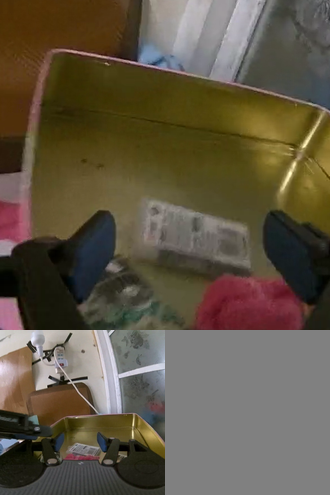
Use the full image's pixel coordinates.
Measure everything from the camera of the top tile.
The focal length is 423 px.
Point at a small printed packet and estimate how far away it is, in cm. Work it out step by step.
Pixel: (197, 237)
Opposite edges: (135, 227), (250, 255)
Size in pixels = √((250 − 135)² + (255 − 227)²) = 118 px
Actual size ≈ 8.3 cm
Depth = focal length × actual size ÷ size in pixels = 423 × 8.3 ÷ 118 = 29.8 cm
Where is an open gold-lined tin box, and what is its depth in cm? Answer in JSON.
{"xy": [186, 140], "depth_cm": 43.3}
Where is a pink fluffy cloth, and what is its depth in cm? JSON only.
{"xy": [250, 304], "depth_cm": 21.1}
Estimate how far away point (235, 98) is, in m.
0.433
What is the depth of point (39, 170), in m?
0.306
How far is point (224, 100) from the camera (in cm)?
43.0
